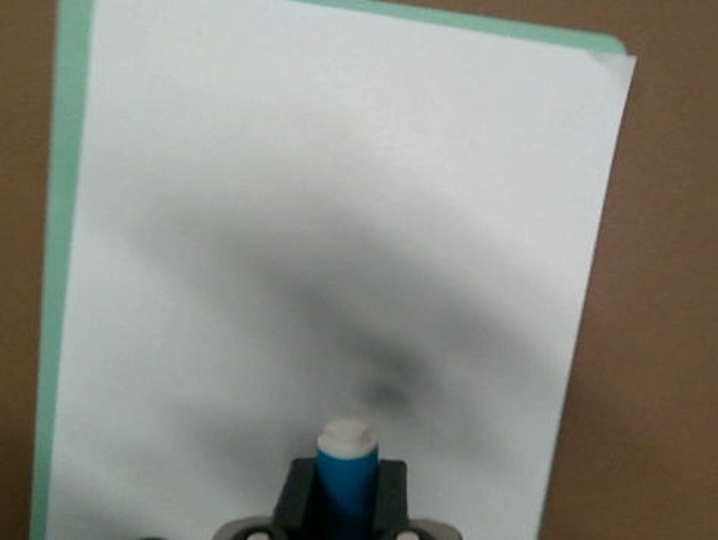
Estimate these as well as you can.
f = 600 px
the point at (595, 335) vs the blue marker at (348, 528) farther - The point at (595, 335).
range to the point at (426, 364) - 25 cm.
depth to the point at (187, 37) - 24 cm.
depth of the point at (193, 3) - 23 cm.
